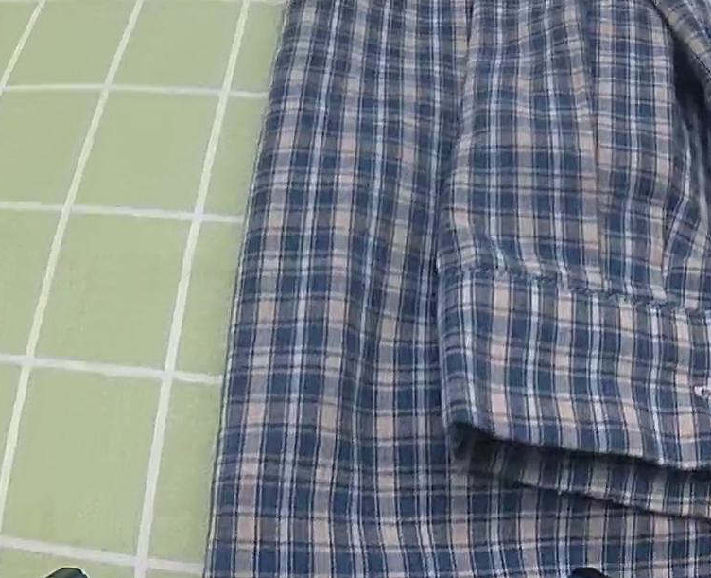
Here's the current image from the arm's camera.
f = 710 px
Prompt: What's the camera depth reading for the spot at column 227, row 89? Use a full sentence.
Response: In this image, the depth of the spot at column 227, row 89 is roughly 21.1 cm.

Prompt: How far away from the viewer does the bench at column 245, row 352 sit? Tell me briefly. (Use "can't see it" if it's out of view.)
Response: can't see it

Prompt: At which pixel can you see the blue plaid shirt, and how far away, in centimetres? (Use "can't see it" if it's out of view.)
Response: column 423, row 193, 18.7 cm

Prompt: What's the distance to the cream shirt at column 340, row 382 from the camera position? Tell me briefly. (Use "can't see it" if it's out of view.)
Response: can't see it

